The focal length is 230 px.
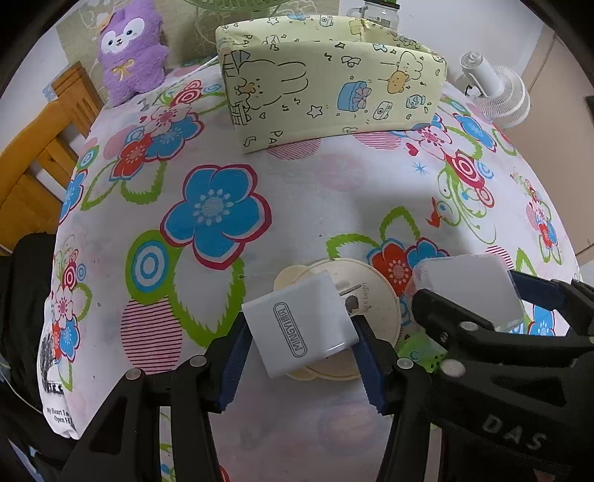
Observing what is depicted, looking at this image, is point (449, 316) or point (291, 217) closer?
point (449, 316)

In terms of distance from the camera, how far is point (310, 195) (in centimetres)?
16.6

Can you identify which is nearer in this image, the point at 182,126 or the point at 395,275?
the point at 395,275

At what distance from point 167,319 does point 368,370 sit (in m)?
0.127

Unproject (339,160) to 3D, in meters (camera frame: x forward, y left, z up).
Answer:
(0.180, -0.034, 0.085)

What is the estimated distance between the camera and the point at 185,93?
233mm

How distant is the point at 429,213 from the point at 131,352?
0.256 metres

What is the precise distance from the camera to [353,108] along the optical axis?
158 mm

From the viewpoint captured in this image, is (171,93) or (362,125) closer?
(362,125)

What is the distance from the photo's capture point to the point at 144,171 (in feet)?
0.585

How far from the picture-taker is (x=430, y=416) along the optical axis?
46mm

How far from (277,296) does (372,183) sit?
0.126 m

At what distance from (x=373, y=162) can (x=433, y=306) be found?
0.455ft

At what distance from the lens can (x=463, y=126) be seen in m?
0.223

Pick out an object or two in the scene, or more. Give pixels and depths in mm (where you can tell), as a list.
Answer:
- flowered tablecloth (297, 185): 169 mm
- frosted box (472, 289): 102 mm
- white plug-in charger (300, 327): 99 mm
- yellow cartoon-print storage box (330, 96): 143 mm
- wooden chair (33, 156)
- glass jar (378, 14)

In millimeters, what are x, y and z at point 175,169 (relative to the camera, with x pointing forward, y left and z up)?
(177, 115, 83)

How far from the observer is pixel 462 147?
0.666 feet

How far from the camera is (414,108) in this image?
0.544 ft
